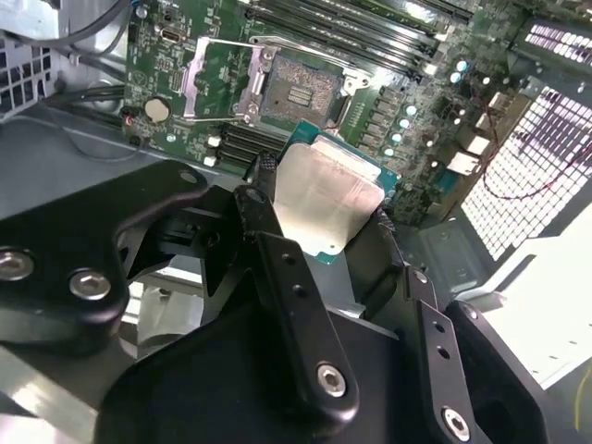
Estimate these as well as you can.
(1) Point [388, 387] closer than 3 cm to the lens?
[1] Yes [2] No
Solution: [2]
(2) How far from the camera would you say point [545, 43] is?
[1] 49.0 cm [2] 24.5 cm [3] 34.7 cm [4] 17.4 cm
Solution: [2]
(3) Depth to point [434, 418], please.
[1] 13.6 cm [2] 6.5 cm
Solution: [2]
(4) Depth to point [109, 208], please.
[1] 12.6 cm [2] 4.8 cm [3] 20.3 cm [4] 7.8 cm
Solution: [4]
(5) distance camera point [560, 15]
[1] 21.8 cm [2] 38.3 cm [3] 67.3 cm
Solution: [1]
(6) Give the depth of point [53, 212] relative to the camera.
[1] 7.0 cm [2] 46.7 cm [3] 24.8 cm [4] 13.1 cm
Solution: [1]
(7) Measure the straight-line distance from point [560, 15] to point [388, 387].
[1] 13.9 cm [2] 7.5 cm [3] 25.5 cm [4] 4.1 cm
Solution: [3]
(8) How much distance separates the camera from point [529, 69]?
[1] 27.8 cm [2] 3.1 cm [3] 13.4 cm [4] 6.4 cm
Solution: [1]
